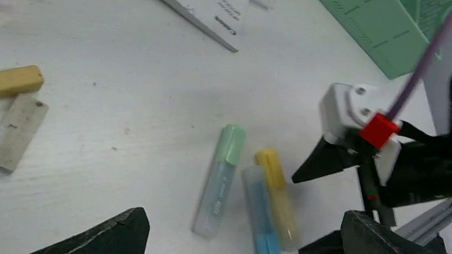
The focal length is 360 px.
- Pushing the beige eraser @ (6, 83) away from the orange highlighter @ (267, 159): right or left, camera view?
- Left
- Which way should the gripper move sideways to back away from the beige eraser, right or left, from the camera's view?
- Right
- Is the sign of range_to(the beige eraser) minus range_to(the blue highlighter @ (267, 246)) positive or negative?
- Negative
